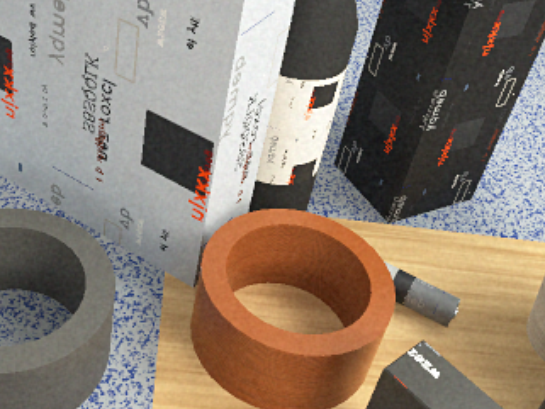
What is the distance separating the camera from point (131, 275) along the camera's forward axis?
18.05 inches

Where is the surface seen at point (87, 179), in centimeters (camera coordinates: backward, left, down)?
(-45.6, 10.8, -1.5)

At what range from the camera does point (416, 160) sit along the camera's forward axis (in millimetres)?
501

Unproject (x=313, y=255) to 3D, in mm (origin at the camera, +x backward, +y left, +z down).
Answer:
(-457, -22, 29)

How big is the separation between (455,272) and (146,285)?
0.637 feet

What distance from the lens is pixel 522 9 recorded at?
455mm

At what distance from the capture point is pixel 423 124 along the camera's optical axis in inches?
18.98

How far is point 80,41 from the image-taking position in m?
0.401

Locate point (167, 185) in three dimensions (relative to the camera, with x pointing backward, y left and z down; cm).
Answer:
(-42.5, 5.7, -1.0)

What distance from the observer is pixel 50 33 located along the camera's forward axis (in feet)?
1.340

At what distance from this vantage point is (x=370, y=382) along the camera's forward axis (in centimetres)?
43.5

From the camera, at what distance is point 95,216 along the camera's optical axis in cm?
47.0

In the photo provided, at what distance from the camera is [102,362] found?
0.394 m
